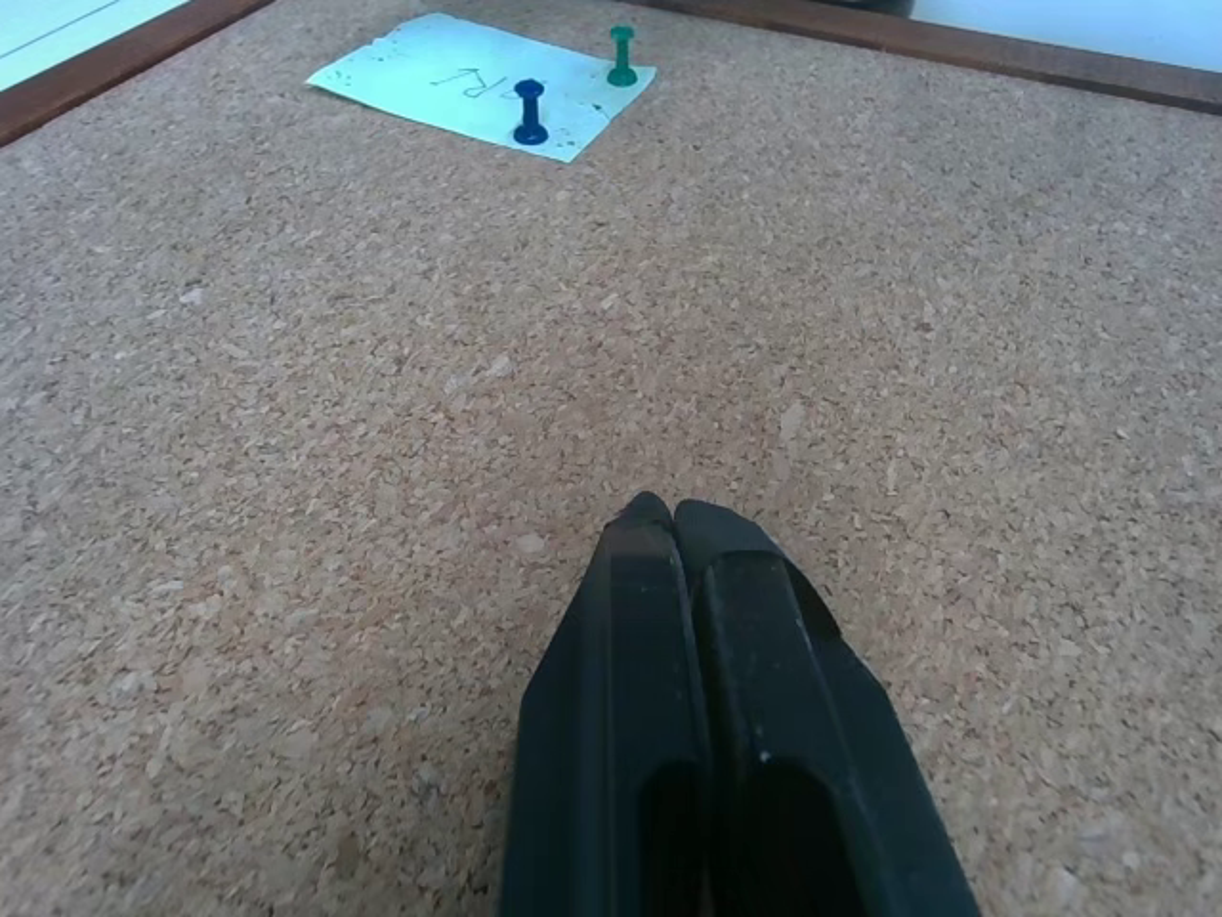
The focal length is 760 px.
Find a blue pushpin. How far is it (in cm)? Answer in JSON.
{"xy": [529, 113], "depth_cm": 17.5}
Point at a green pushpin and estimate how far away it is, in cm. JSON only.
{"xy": [621, 54], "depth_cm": 19.7}
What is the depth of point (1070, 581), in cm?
10.6
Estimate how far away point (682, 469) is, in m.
0.12
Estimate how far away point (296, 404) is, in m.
0.12
